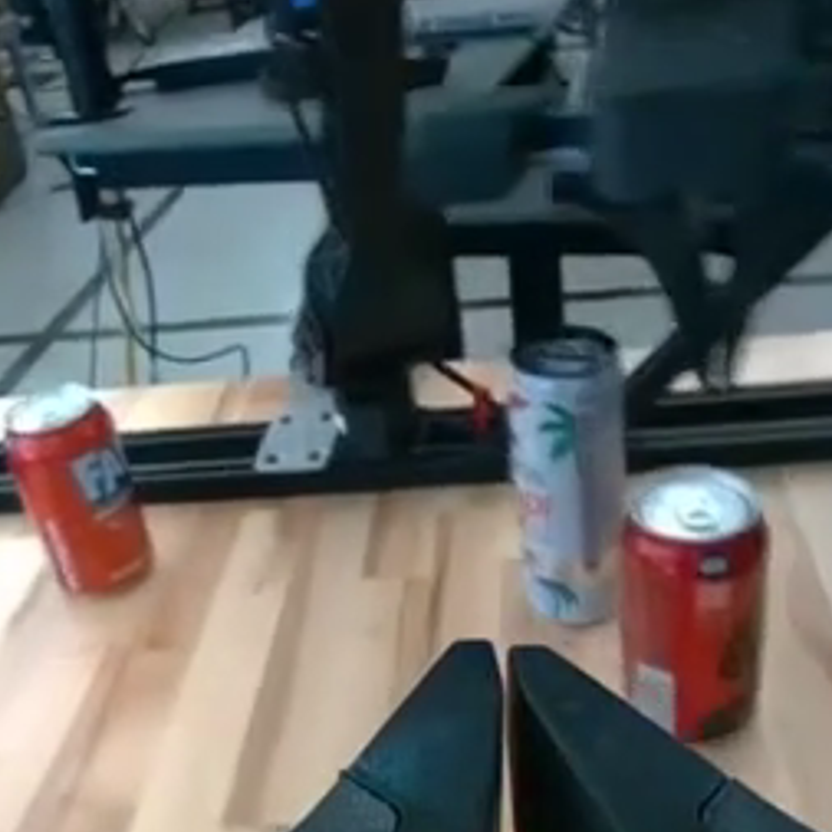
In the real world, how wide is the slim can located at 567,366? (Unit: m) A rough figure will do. about 0.06 m
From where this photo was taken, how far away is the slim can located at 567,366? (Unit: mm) about 512 mm
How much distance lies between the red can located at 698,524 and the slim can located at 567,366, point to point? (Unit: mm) about 108 mm
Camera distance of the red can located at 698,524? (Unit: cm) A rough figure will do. about 45 cm
